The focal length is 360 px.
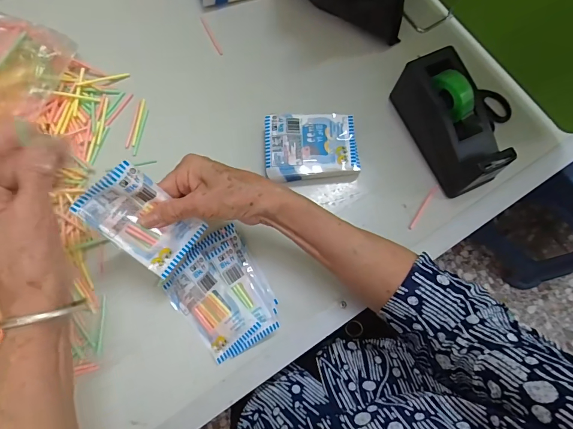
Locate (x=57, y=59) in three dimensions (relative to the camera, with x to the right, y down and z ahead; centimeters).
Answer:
(-26.6, -18.1, 41.7)

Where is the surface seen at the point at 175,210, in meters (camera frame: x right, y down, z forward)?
(-0.097, -0.003, 0.315)

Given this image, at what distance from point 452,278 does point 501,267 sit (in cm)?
86.5

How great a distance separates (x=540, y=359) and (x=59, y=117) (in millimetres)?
531

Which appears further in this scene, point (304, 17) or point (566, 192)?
point (566, 192)

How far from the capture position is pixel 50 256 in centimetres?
24.3

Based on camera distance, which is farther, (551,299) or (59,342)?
(551,299)

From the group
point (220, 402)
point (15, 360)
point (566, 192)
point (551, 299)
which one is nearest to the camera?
point (15, 360)

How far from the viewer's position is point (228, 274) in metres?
0.380

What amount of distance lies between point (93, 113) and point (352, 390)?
44.1cm

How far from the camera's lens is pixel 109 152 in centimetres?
43.5

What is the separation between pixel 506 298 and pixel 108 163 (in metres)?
1.087

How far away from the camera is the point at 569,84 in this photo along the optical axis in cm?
46.6

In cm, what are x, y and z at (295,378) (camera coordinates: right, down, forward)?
(1.1, 19.5, 42.6)

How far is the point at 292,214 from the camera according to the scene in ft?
1.044

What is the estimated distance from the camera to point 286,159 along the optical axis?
0.406 metres

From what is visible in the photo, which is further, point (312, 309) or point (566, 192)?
point (566, 192)

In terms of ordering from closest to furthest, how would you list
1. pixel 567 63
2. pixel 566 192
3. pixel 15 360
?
1. pixel 15 360
2. pixel 567 63
3. pixel 566 192

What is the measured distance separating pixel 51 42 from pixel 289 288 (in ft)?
1.289

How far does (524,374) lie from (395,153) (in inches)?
10.42

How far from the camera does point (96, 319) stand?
38.5cm

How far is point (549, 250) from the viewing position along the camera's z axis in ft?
3.634

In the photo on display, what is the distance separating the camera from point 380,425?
12.10 inches
